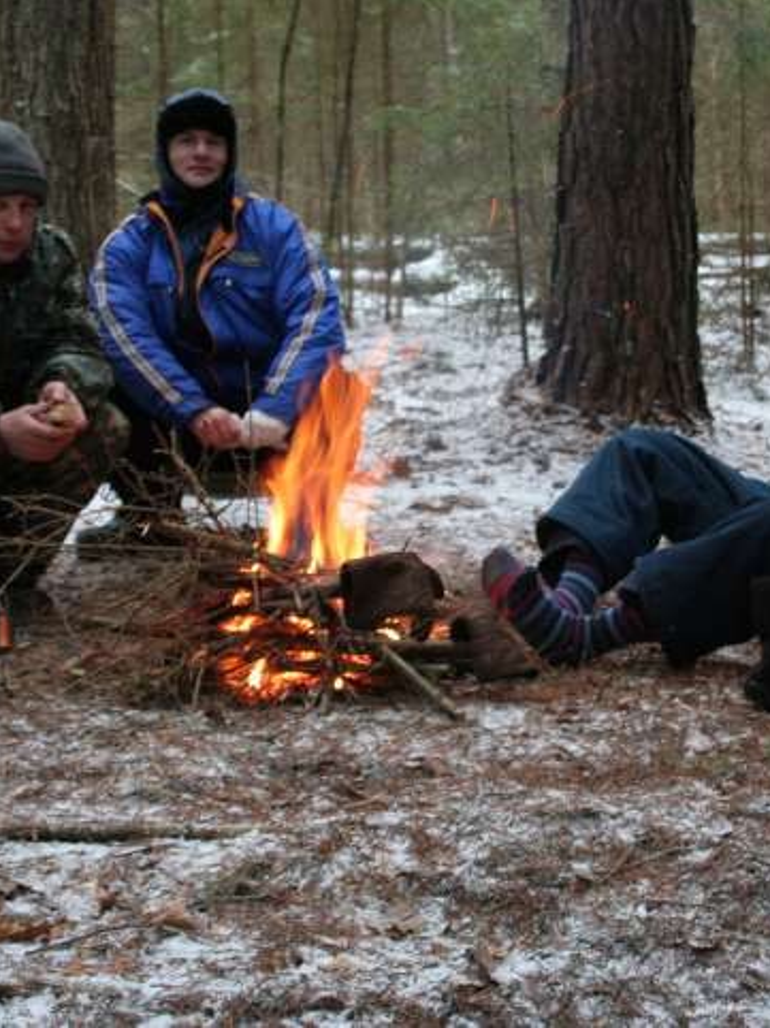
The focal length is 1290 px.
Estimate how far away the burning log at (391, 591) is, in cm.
383.0
